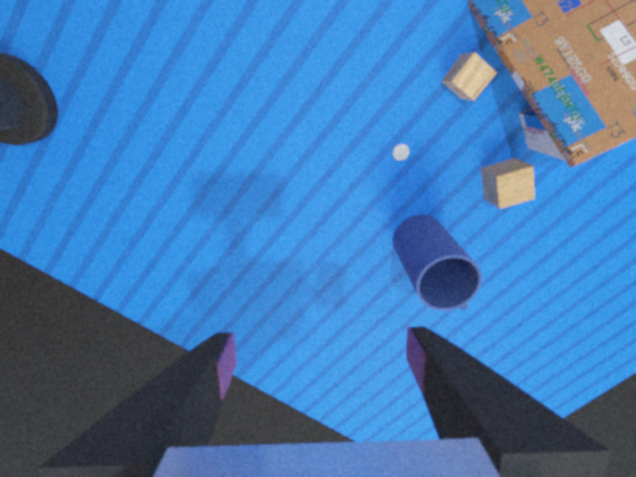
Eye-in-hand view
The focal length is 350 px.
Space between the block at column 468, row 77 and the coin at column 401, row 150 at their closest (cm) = 7
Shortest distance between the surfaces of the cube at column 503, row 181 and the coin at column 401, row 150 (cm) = 9
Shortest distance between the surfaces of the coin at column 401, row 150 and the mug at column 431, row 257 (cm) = 7
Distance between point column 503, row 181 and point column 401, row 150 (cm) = 12
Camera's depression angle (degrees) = 65
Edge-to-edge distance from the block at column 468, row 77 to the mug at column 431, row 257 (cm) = 14
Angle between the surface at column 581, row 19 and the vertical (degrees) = 56
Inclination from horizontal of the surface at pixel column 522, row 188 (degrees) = 0
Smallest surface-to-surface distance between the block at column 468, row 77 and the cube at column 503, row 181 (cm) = 9
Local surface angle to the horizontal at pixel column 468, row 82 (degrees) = 0
